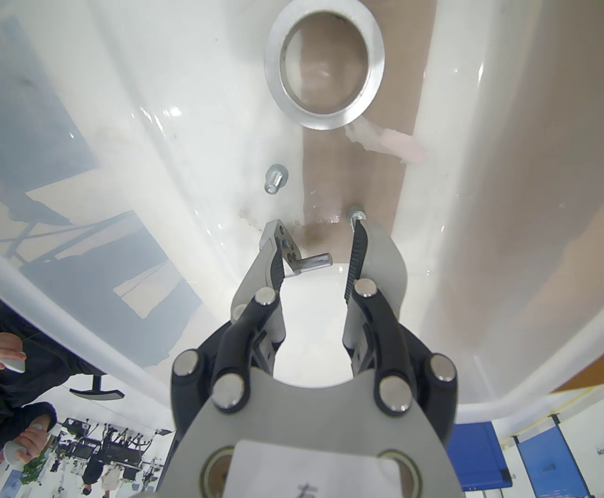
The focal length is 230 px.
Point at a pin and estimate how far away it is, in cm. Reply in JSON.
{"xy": [317, 261], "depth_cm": 16.1}
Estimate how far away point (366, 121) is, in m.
0.118
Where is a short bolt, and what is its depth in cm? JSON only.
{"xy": [276, 179], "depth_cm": 13.0}
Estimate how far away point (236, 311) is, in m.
0.083
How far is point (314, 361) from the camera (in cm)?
30.5
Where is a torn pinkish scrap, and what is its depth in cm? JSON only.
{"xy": [387, 142], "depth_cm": 12.4}
